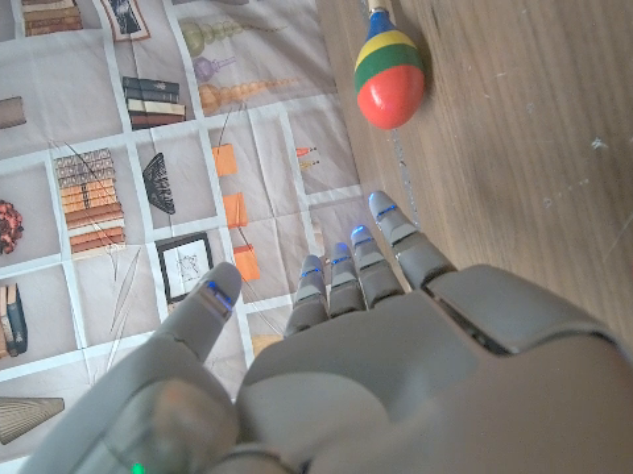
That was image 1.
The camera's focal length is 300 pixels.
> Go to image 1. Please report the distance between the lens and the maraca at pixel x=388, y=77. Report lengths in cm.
21.9 centimeters.
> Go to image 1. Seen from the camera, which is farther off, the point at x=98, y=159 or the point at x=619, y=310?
The point at x=98, y=159.
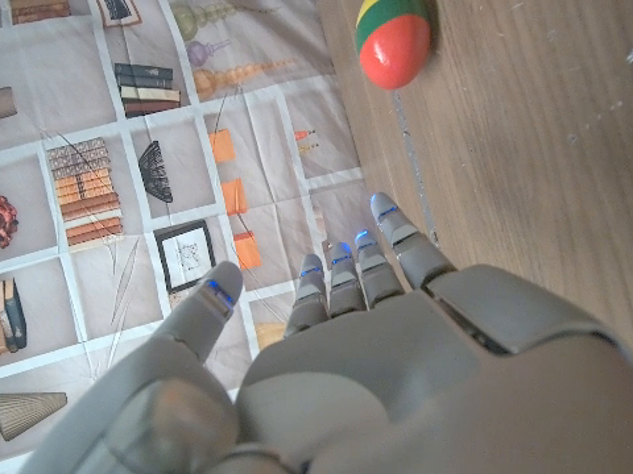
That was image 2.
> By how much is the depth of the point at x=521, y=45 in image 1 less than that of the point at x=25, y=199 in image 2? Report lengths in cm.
43.0 centimeters.
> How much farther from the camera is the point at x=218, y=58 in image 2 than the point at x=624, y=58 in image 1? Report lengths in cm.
48.4 centimeters.
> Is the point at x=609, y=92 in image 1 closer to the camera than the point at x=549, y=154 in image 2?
Yep.
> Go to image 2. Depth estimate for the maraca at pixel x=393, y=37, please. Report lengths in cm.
20.9 centimeters.
